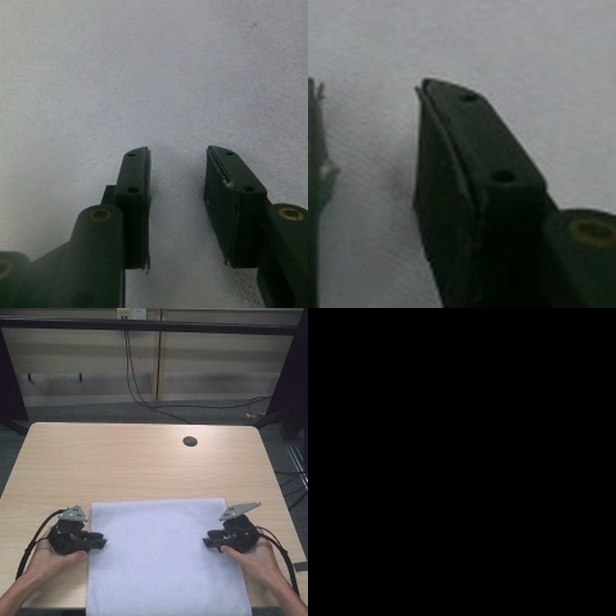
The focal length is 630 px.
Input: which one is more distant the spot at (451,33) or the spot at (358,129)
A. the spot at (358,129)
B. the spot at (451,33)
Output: B
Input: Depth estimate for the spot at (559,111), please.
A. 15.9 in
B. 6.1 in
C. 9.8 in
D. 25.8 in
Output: B
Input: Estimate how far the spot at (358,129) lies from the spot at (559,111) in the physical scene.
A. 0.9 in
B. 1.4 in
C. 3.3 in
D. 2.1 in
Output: D
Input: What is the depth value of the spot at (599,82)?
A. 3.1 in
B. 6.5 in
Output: B
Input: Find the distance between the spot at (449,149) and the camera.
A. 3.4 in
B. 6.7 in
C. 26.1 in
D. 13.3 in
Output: A
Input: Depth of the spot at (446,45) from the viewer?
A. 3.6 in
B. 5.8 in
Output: B
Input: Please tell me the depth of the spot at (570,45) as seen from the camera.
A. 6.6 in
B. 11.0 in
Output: A
